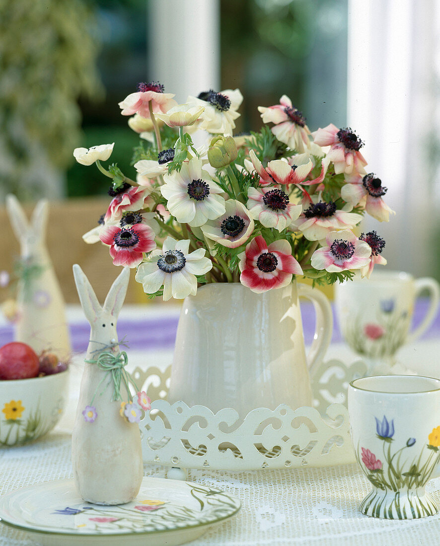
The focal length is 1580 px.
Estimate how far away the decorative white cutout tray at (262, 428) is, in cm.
144.9
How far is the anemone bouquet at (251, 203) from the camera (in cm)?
145.9
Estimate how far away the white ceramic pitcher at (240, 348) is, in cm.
149.1
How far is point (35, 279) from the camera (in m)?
1.768
